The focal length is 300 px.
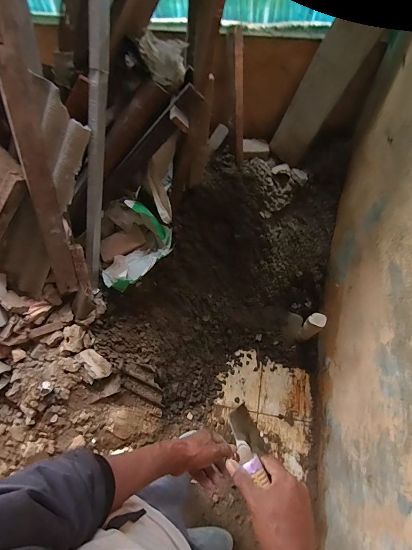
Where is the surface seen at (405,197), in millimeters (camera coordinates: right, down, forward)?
(513, -198, 782)

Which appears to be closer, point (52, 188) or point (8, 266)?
point (52, 188)

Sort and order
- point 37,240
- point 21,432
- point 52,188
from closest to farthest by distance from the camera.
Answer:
point 52,188, point 37,240, point 21,432

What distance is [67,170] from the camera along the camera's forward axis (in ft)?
3.057

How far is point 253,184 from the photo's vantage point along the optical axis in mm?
1238

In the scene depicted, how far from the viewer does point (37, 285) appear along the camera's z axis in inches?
44.78

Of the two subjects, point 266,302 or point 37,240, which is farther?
point 266,302

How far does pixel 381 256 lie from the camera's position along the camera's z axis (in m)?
0.873

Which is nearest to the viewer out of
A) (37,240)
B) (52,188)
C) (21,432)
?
(52,188)

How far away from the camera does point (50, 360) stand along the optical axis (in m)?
1.176

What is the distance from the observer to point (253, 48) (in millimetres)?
1064

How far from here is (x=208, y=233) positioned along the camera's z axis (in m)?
1.245

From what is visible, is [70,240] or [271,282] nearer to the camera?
[70,240]

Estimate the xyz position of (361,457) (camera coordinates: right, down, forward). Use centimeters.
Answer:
(44.1, 51.8, 86.2)

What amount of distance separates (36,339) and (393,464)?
1.196m

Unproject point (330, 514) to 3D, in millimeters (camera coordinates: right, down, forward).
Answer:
(419, 809, 1028)

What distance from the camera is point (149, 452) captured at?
0.477m

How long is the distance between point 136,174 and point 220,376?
910mm

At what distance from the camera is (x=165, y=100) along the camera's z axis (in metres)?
0.891

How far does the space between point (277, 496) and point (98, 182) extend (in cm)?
94.1

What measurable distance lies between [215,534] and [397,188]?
4.218 feet

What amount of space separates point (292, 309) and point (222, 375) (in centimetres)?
44.5

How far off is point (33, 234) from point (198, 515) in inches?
45.61
